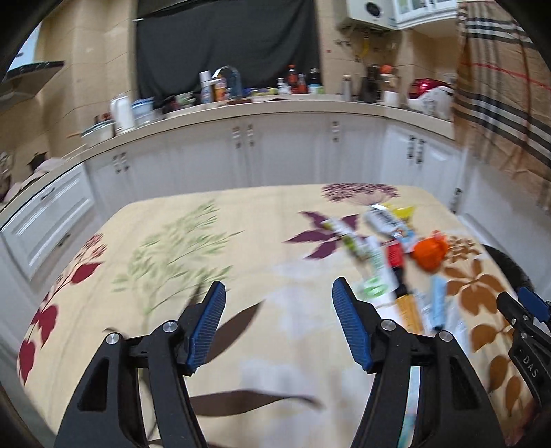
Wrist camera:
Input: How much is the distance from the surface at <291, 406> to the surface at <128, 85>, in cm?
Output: ~207.1cm.
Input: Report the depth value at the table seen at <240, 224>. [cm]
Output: ~33.4cm.
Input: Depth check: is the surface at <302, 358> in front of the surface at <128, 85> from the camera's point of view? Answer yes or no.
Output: Yes.
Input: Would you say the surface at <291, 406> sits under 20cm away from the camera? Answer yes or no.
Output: Yes.
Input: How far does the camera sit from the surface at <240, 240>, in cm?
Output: ~30.0cm.
